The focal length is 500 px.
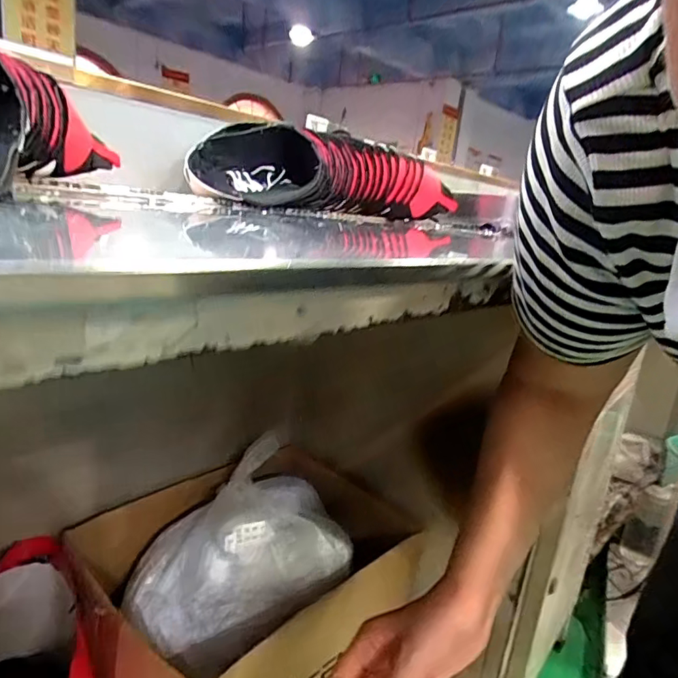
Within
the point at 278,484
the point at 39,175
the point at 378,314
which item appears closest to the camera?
the point at 378,314

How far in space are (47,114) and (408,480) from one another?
680 millimetres

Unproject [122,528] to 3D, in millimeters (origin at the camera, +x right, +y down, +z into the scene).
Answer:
(-300, 262, 695)

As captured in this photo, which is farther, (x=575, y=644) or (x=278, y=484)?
(x=575, y=644)

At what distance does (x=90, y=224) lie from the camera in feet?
1.82

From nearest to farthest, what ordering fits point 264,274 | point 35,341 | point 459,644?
point 35,341 → point 264,274 → point 459,644

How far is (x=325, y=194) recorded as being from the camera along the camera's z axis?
909mm

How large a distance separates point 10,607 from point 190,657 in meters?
0.26

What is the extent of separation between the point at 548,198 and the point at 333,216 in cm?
69.9

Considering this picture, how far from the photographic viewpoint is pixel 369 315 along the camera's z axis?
10.81 inches

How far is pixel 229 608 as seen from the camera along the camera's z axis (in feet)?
2.06

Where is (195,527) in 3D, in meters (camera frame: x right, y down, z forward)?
(-0.201, 0.263, 0.702)

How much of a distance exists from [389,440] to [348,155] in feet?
1.71

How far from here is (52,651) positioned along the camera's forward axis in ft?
2.23

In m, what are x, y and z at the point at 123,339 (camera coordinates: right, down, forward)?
(-0.075, 0.000, 0.174)

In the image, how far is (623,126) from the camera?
209 mm

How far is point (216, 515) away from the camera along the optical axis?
2.373 ft

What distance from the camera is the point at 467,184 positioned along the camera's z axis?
1739mm

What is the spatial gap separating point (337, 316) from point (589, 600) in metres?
1.25

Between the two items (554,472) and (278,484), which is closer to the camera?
(554,472)

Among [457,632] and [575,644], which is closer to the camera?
[457,632]

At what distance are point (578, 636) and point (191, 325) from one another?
1206 mm

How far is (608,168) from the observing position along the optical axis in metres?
0.21
